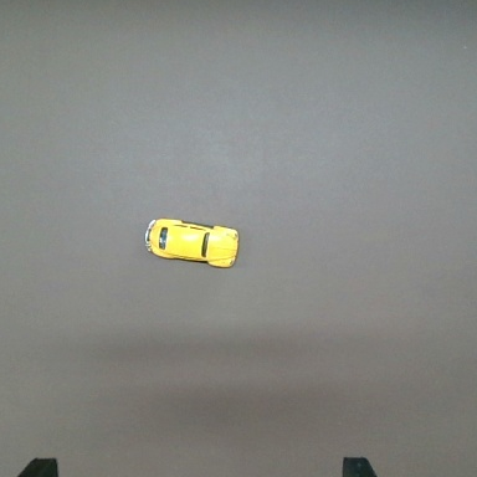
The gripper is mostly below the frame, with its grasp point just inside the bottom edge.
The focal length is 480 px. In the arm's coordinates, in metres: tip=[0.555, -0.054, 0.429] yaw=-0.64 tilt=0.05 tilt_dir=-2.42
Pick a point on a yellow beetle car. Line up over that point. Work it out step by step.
Yellow beetle car: at (174, 240)
Where the gripper would land: (228, 285)
Error right in the picture ~ -0.060 m
Error up in the picture ~ 0.059 m
Picture right, in the arm's axes = (cos(yaw), sin(yaw)) = (cos(-0.64), sin(-0.64)) = (0.802, -0.597)
Picture up, in the arm's axes = (-sin(yaw), cos(yaw)) = (0.597, 0.802)
Move = error right * picture right + error up * picture up = -0.060 * (0.802, -0.597) + 0.059 * (0.597, 0.802) = (-0.013, 0.083) m
Target = tip + move = (0.555, -0.054) + (-0.013, 0.083) = (0.542, 0.029) m
Length of the move = sqrt((-0.013)**2 + 0.083**2) = 0.084 m
Lined up already (within 0.02 m)? 0.084 >= 0.02, so no
